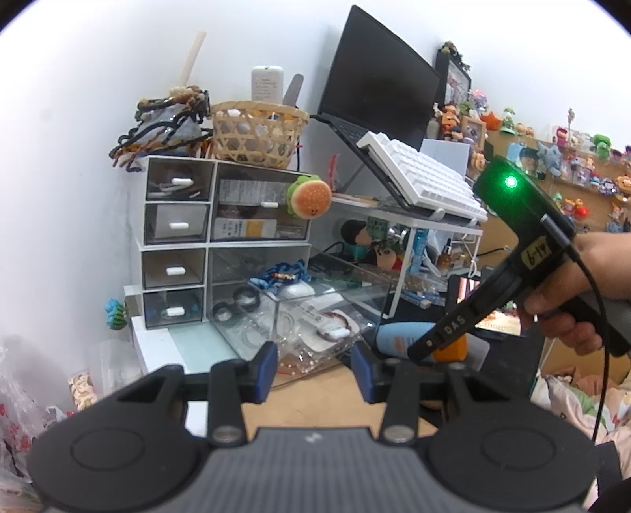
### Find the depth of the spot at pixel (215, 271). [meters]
0.315m.

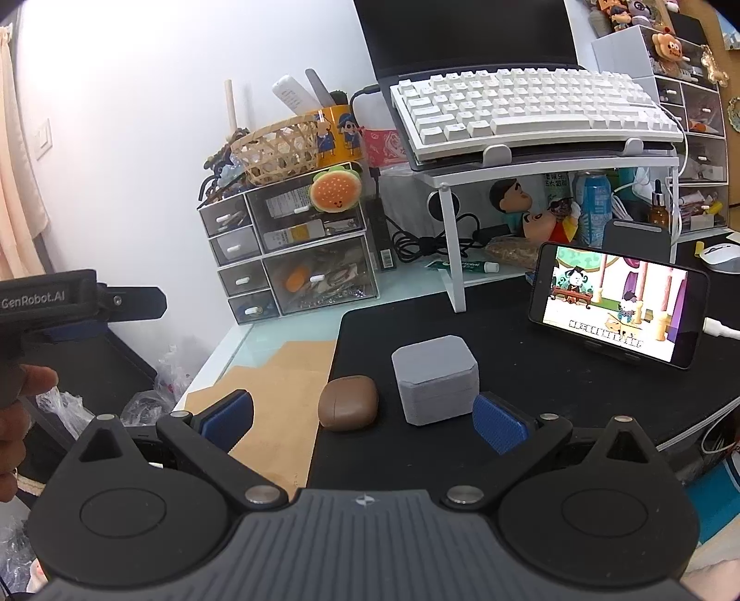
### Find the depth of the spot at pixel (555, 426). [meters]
0.080m.

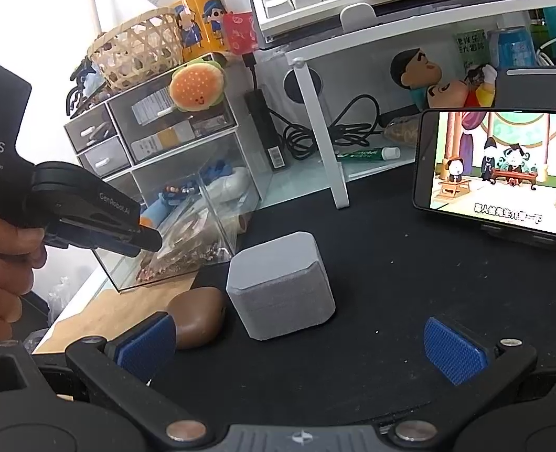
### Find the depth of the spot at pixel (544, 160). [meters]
0.185m.

